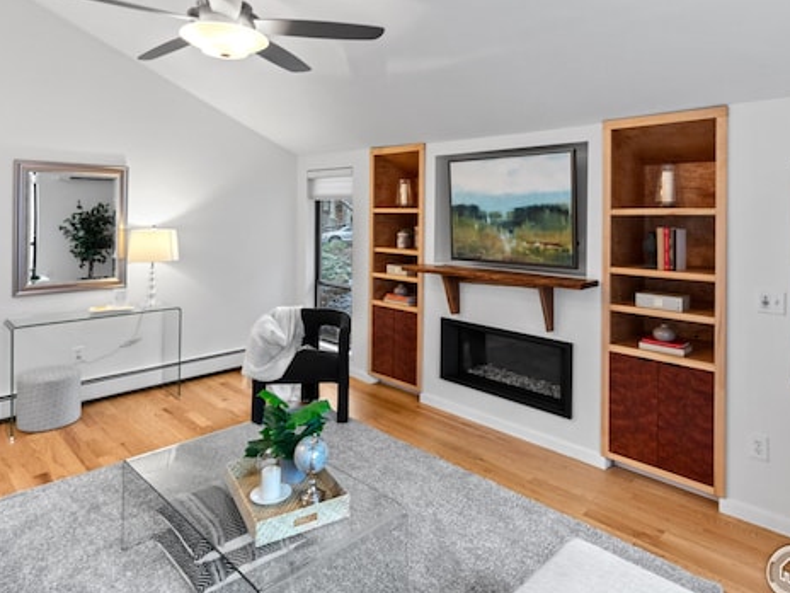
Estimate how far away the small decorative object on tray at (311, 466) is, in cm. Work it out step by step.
Edge pixels: (311, 436), (311, 504)
Actual size: about 27.2 cm
Apparent size = 504 - 436 = 68 px
Focal length: about 530 px
Depth = focal length * actual size / apparent size = 530 * 27.2 / 68 = 212.0 cm
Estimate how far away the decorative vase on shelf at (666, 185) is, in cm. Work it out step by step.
Edge pixels: (666, 164), (666, 206)
Actual size: about 24.6 cm
Apparent size = 206 - 164 = 42 px
Depth = focal length * actual size / apparent size = 530 * 24.6 / 42 = 310.4 cm
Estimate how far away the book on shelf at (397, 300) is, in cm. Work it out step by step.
Edge pixels: (382, 298), (416, 301)
Actual size: about 28.8 cm
Apparent size = sqrt((416 - 382)^2 + (301 - 298)^2) = 34 px
Depth = focal length * actual size / apparent size = 530 * 28.8 / 34 = 448.9 cm
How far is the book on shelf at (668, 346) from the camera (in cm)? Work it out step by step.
Edge pixels: (638, 342), (691, 351)
Actual size: about 30.2 cm
Apparent size = sqrt((691 - 638)^2 + (351 - 342)^2) = 54 px
Depth = focal length * actual size / apparent size = 530 * 30.2 / 54 = 296.4 cm
